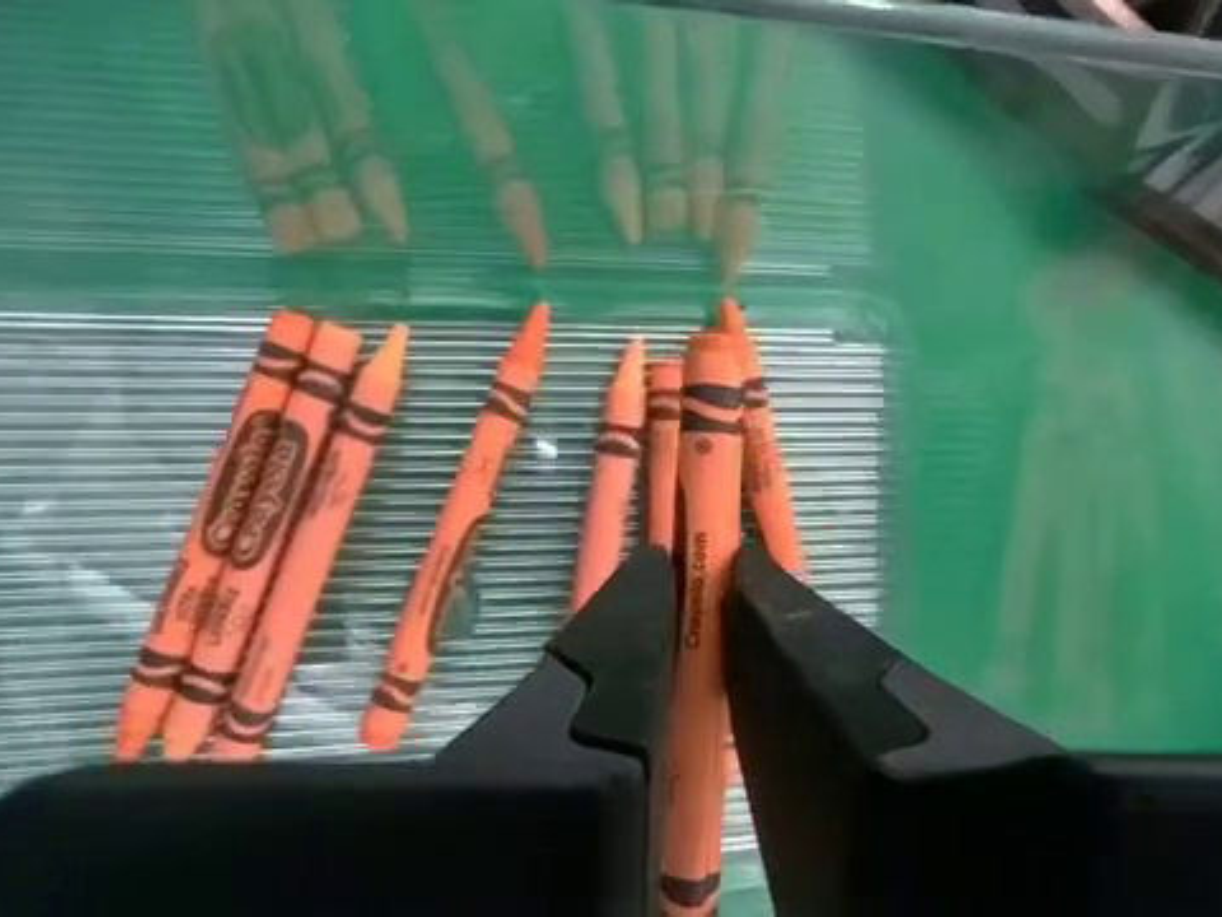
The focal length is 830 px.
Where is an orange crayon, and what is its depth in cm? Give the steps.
Position in the image: (411, 658)
Edges: (374, 746), (544, 304)
Apparent span = √((544 − 374)² + (746 − 304)²) = 474 px
True span ≈ 9.6 cm
Distance = focal length × true span ÷ apparent span = 830 × 9.6 ÷ 474 = 16.8 cm
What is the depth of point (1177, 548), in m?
0.210
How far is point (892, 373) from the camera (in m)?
0.195
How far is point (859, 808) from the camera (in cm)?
6.3
